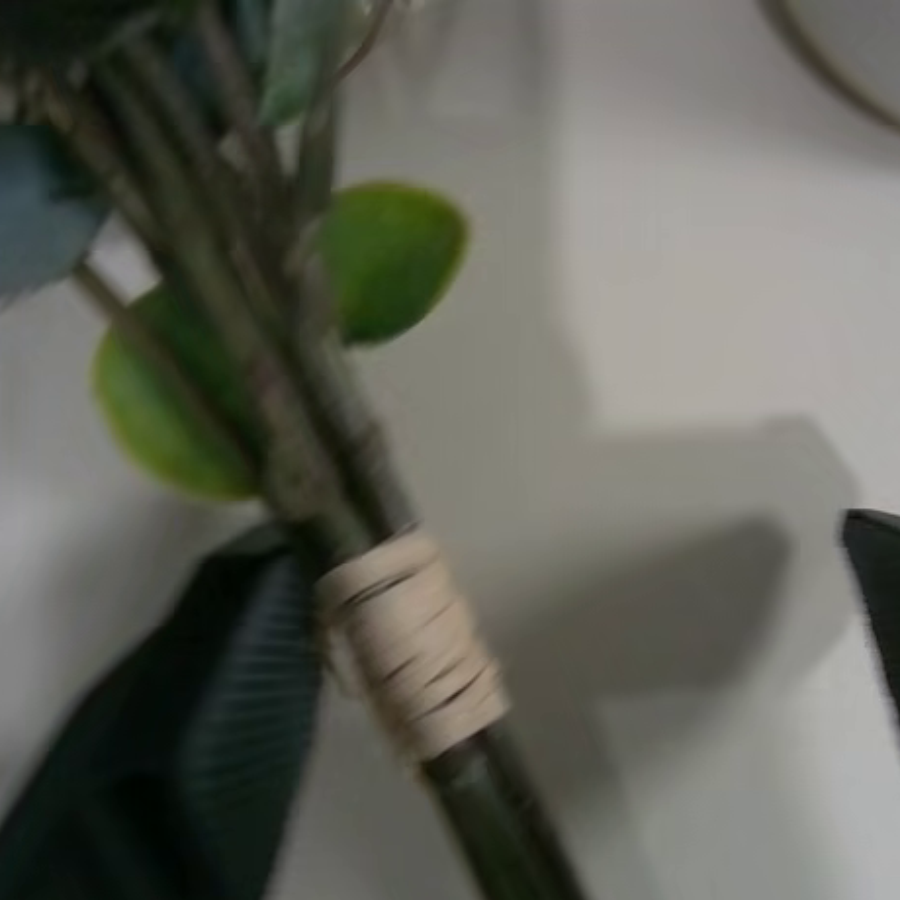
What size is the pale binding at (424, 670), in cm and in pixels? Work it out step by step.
Actual span: about 2.3 cm
Edge pixels: (361, 556), (463, 741)
Span in pixels = sqrt((463 - 361)^2 + (741 - 556)^2) = 211 px
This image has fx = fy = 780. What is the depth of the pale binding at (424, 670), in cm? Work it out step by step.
Distance from the camera = focal length * actual span / span in pixels = 780 * 2.3 / 211 = 8.5 cm
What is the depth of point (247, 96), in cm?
8.4
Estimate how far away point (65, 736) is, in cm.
6.2
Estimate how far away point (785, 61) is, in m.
0.13
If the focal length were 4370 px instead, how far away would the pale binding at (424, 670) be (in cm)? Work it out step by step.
Distance from the camera = focal length * actual span / span in pixels = 4370 * 2.3 / 211 = 47.6 cm
